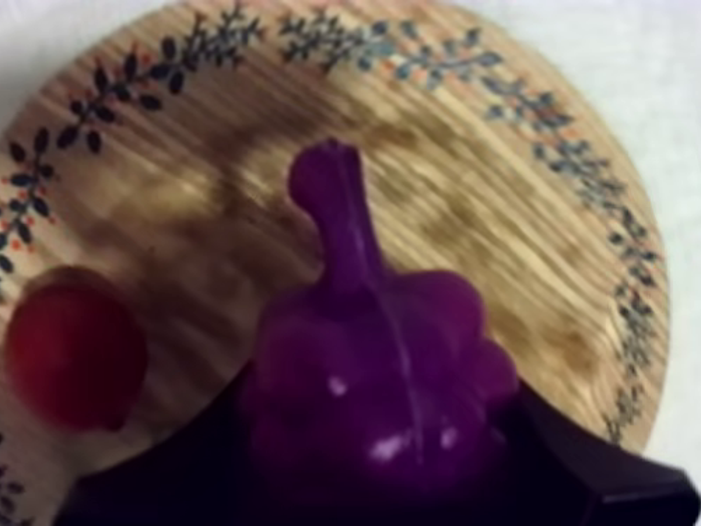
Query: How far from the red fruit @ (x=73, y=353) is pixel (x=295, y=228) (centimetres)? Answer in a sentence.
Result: The estimated distance from the red fruit @ (x=73, y=353) to pixel (x=295, y=228) is 9.0 centimetres.
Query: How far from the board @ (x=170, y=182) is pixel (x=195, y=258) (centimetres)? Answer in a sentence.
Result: The estimated distance from the board @ (x=170, y=182) to pixel (x=195, y=258) is 2.9 centimetres.
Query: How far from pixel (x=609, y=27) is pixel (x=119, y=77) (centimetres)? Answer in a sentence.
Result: The estimated distance from pixel (x=609, y=27) to pixel (x=119, y=77) is 20.5 centimetres.
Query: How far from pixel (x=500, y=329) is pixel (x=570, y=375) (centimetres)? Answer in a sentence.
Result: The estimated distance from pixel (x=500, y=329) to pixel (x=570, y=375) is 4.4 centimetres.
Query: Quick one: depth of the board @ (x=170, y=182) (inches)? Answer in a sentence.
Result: The depth of the board @ (x=170, y=182) is 7.1 inches.
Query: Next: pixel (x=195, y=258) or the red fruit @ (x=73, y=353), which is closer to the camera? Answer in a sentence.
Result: Checking pixel (x=195, y=258) against the red fruit @ (x=73, y=353), the one with less depth is the red fruit @ (x=73, y=353).
